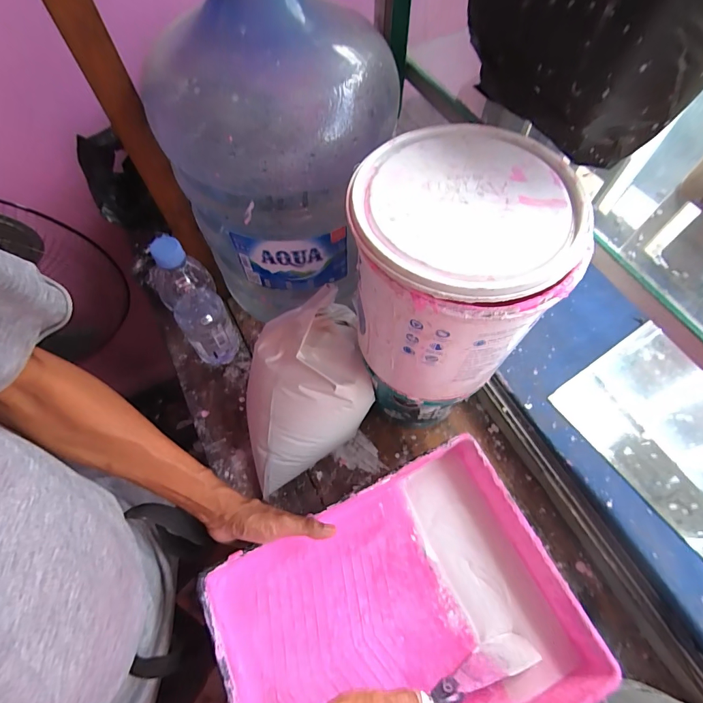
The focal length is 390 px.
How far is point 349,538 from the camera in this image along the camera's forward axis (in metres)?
0.46

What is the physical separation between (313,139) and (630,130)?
27.5cm

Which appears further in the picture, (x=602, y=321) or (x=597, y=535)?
(x=602, y=321)

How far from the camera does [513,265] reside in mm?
266

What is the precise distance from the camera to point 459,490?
1.675 ft

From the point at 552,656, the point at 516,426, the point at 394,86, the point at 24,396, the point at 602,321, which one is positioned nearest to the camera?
the point at 24,396

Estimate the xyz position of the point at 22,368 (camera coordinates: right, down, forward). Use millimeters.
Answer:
(-256, 13, 300)

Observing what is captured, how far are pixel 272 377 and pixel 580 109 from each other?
0.42 m

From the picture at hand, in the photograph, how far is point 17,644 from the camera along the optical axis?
0.23 meters

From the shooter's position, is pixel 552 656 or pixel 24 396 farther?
pixel 552 656

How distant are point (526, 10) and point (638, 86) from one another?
0.11 metres

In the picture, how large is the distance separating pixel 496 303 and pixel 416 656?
395mm

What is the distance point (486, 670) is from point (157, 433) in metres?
0.42

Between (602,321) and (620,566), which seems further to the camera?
(602,321)

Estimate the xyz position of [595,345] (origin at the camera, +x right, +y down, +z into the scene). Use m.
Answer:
(0.387, -0.010, 0.614)

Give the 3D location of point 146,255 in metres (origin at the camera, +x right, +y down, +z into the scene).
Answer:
(-0.358, -0.167, 0.674)

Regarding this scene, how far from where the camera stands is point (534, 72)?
340 millimetres

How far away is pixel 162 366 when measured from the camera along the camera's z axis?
1117 mm

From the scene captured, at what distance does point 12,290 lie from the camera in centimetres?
26.5

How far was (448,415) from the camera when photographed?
59.7 cm

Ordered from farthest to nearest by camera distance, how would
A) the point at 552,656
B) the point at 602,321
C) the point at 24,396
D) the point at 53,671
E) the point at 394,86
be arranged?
the point at 602,321 → the point at 552,656 → the point at 394,86 → the point at 24,396 → the point at 53,671

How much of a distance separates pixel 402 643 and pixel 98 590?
0.32 metres

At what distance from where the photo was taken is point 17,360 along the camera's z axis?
11.54 inches
